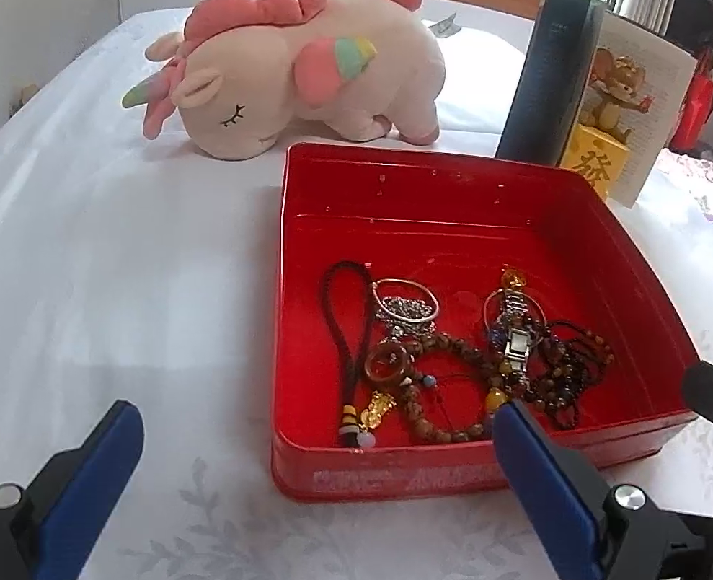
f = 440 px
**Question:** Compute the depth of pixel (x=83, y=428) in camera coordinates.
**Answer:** 20.4 cm

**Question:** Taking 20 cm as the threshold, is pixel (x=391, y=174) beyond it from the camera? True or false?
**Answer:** True

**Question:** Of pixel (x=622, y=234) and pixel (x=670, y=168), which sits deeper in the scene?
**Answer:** Pixel (x=670, y=168)

